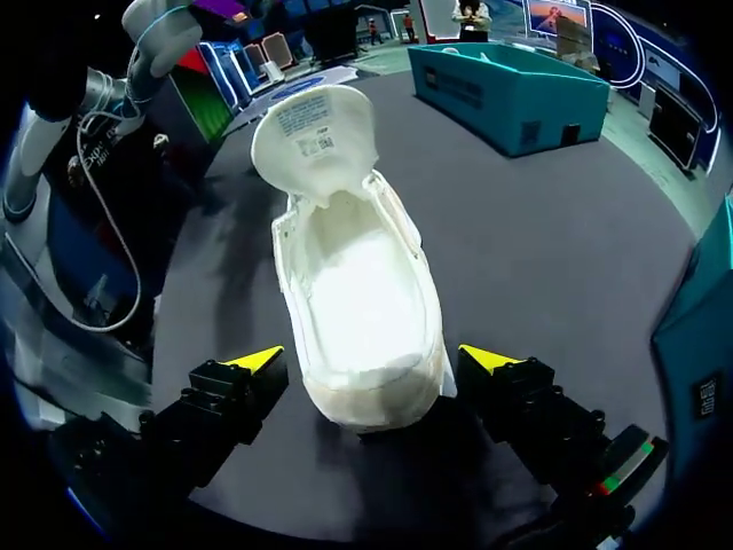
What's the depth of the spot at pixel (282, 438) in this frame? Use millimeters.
166 mm
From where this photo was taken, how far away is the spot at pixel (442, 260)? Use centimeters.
23.2 cm
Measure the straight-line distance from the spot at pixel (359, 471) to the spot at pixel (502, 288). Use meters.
0.203 m
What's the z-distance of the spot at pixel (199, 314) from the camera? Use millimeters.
265 mm
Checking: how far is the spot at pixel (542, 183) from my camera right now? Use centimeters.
25.8 cm
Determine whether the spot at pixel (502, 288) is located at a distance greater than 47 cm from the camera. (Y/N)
N
